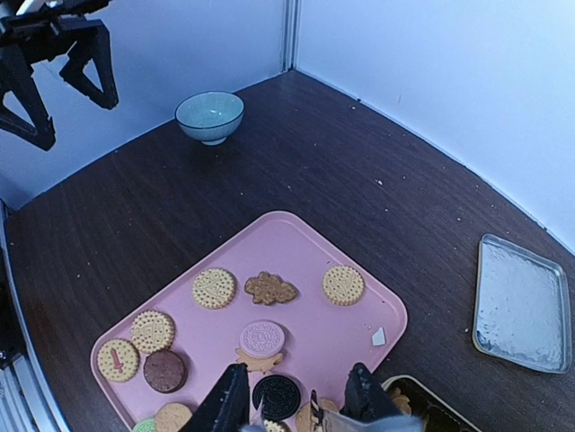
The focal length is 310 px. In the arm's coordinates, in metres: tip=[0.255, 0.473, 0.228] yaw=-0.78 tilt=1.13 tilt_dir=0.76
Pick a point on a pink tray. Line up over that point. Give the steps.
Pink tray: pixel (328, 337)
Spot straight below the gripper: (282, 413)
Offset right in the image ≈ 0.049 m
Offset up in the image ≈ 0.082 m
Image right, in the arm's axes = (cos(yaw), sin(yaw)) = (cos(-0.78), sin(-0.78)) = (0.711, -0.703)
Image up, in the arm's axes = (-sin(yaw), cos(yaw)) = (0.703, 0.711)
Move = offset right × image right + offset up × image up = 0.049 × (0.711, -0.703) + 0.082 × (0.703, 0.711) = (0.092, 0.024) m
Target = tip + move = (0.255, 0.473) + (0.092, 0.024) = (0.347, 0.497) m
Length of the move = √(0.092² + 0.024²) = 0.095 m
Already lined up (within 0.02 m)? 0.095 ≥ 0.02, so no
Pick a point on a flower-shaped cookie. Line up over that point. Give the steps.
Flower-shaped cookie: pixel (268, 288)
Spot straight below the gripper: (282, 413)
Offset right in the image ≈ -0.016 m
Offset up in the image ≈ 0.133 m
Image right, in the arm's axes = (cos(yaw), sin(yaw)) = (cos(-0.78), sin(-0.78)) = (0.711, -0.703)
Image up, in the arm's axes = (-sin(yaw), cos(yaw)) = (0.703, 0.711)
Move = offset right × image right + offset up × image up = -0.016 × (0.711, -0.703) + 0.133 × (0.703, 0.711) = (0.082, 0.106) m
Target = tip + move = (0.255, 0.473) + (0.082, 0.106) = (0.337, 0.579) m
Length of the move = √(0.082² + 0.106²) = 0.134 m
Already lined up (within 0.02 m)? 0.134 ≥ 0.02, so no
